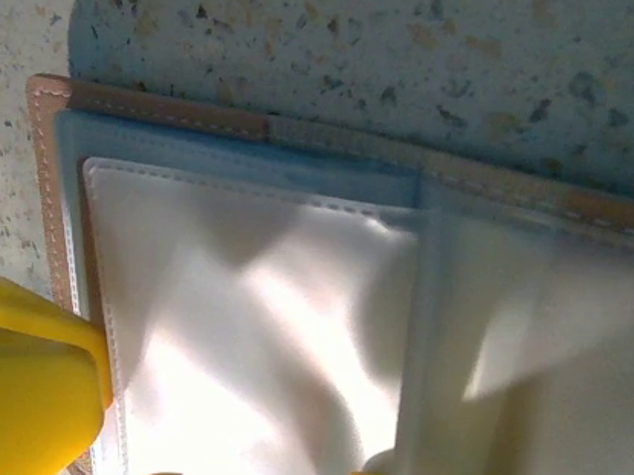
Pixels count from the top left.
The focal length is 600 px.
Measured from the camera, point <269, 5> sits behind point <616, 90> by 20 mm.
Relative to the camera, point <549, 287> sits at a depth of 76 mm.
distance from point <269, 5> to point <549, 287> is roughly 55 mm
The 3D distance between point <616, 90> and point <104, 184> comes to 82 mm.
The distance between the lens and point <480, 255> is 79 mm.
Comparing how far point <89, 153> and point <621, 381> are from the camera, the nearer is point <621, 381>.
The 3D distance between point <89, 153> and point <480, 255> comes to 73 mm.
